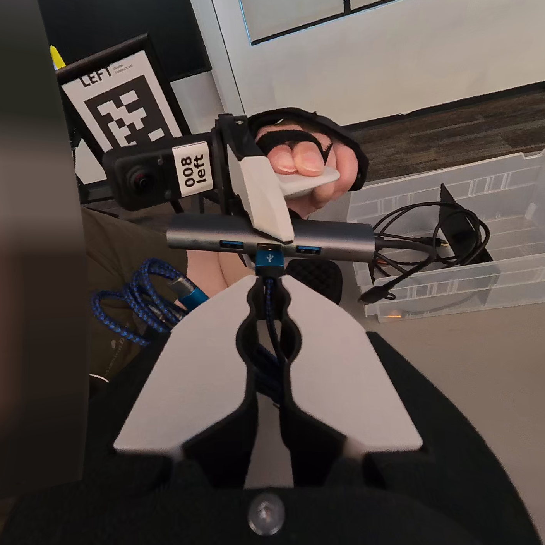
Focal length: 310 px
I want to know how far the framed marker sign at (125, 106) is from the camera. Report lengths in inches. No need to be exact.
30
What's the distance from my viewpoint to the surface at (300, 8), in inches? No need to be exact.
92
Please estimate how far the surface at (394, 518) lies from the hub at (334, 236). Report lengths in inches. No need to be exact.
5
